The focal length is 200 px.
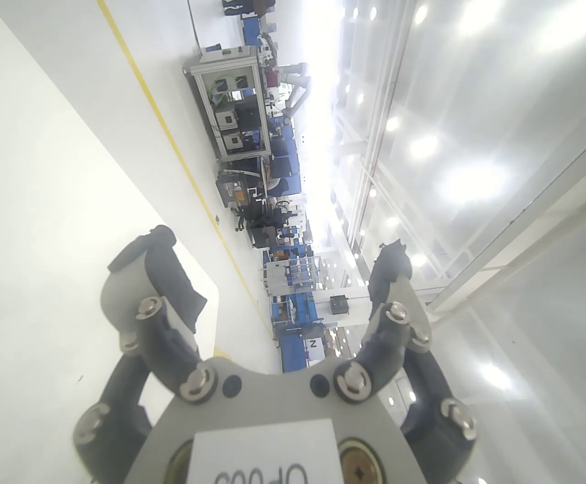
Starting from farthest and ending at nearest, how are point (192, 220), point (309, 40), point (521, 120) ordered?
1. point (309, 40)
2. point (521, 120)
3. point (192, 220)

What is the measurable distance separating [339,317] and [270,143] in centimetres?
591.1

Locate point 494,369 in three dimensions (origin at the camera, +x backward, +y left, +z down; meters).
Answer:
(-3.988, -4.164, 2.524)

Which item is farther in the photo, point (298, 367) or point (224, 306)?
point (298, 367)

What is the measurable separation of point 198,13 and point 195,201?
9.593 feet

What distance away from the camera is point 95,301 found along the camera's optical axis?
358 millimetres

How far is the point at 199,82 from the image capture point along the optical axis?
8.246ft

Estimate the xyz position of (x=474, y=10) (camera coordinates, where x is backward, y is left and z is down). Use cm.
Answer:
(-333.7, -316.6, -375.5)

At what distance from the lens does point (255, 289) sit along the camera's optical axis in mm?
4628

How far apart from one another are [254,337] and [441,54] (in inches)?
260.76

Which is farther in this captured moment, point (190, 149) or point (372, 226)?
point (372, 226)

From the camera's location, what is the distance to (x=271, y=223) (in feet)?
14.55

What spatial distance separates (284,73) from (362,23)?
425.8cm

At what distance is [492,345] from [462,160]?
12.608 ft

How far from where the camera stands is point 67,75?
1065mm

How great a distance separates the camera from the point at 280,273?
19.627ft

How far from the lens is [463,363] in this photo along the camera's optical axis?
14.513 ft

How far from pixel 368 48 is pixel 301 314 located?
7.67 metres

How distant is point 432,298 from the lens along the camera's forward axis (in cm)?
543.6

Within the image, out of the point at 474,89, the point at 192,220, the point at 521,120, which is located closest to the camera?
the point at 192,220

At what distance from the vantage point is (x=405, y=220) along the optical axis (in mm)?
5665

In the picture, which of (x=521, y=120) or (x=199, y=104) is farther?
(x=521, y=120)

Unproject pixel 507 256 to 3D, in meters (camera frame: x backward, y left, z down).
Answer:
(-3.905, -4.330, 0.316)
